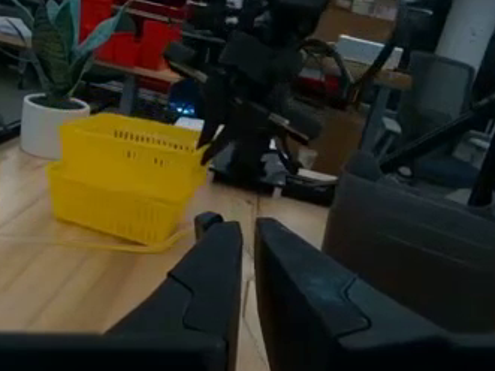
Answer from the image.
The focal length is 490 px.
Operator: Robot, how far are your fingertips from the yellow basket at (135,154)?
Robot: From the fingertips, the distance to the yellow basket at (135,154) comes to 40.9 cm.
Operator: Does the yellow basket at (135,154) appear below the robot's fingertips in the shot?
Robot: No.
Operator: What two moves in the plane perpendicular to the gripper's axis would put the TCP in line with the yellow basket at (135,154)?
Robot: Aligning the claw with the yellow basket at (135,154) in gripper coordinates takes 9.0 cm to the left and 11.3 cm down.
